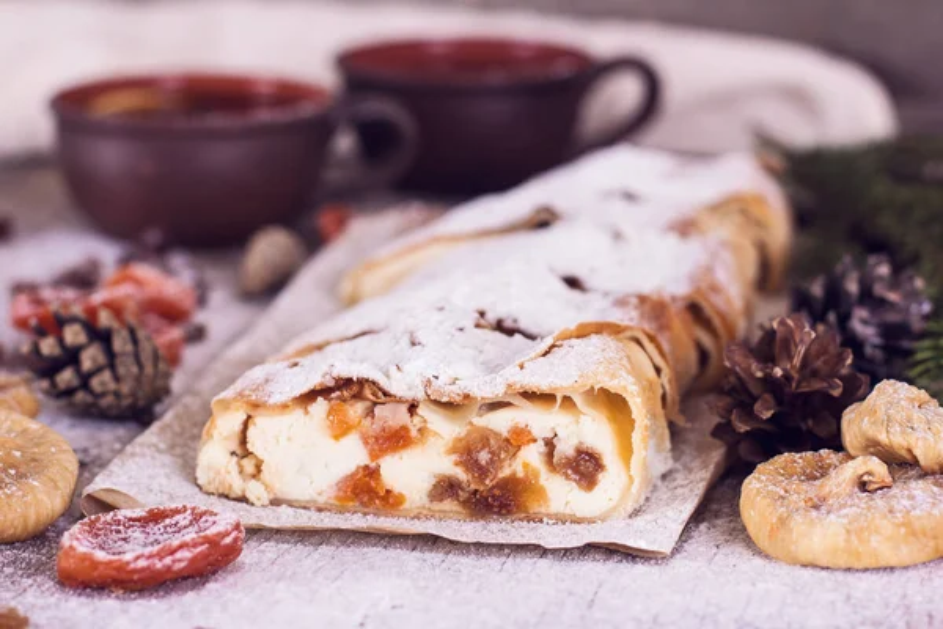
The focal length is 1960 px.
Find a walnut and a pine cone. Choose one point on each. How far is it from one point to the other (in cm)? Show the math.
Walnut: pixel (271, 260), depth ≈ 61.7 cm
Pine cone: pixel (786, 390), depth ≈ 47.4 cm
Difference across the image ≈ 14.4 cm
Depth difference = 61.7 - 47.4 = 14.3 cm
Straight-line distance = sqrt(difference across the image^2 + depth difference^2) = sqrt(14.4^2 + 14.3^2) = 20.3 cm
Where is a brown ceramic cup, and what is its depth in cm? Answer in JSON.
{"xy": [209, 150], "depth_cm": 63.1}
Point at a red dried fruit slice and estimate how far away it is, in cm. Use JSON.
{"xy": [148, 548], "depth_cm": 43.2}
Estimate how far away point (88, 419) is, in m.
0.52
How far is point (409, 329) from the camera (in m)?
0.48
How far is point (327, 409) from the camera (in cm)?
46.8
